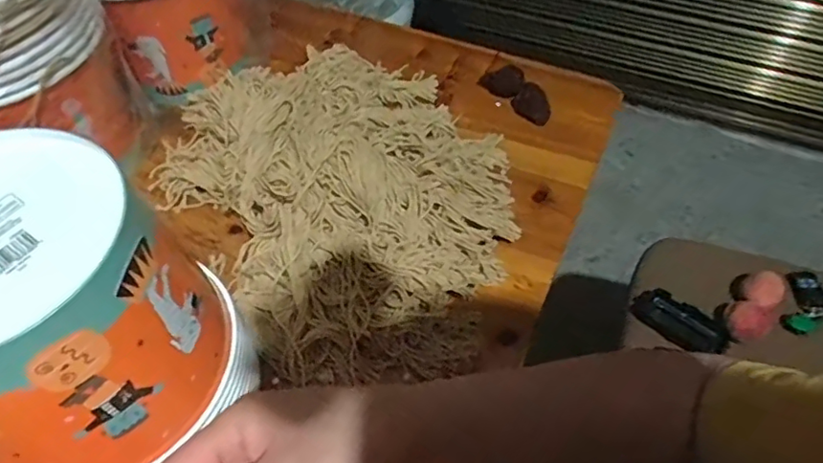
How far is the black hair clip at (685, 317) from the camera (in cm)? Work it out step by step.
Opposite edges: (634, 297), (726, 349)
Real size ≈ 14.2 cm
Size in the image = √((726 − 634)² + (349 − 297)²) = 106 px
Focal length ≈ 570 px
Depth = focal length × real size ÷ size in the image = 570 × 14.2 ÷ 106 = 76.4 cm
